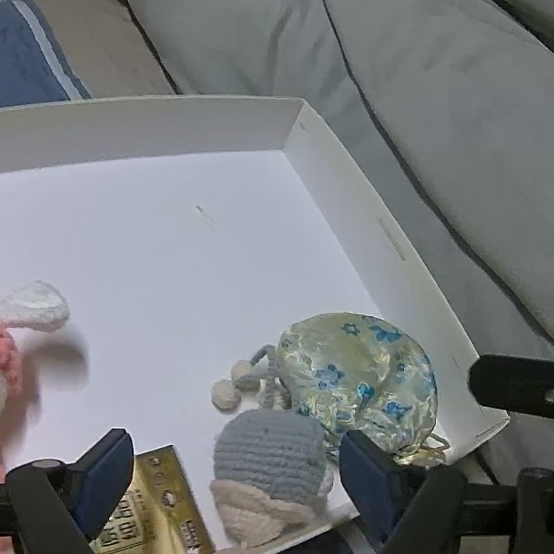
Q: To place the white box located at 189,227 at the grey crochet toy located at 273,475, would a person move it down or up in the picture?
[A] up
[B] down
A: [B] down
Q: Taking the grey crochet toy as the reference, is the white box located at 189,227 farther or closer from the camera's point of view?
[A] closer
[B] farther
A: [B] farther
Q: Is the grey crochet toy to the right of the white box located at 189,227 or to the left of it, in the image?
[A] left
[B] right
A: [B] right
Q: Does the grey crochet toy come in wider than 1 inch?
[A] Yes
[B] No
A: [A] Yes
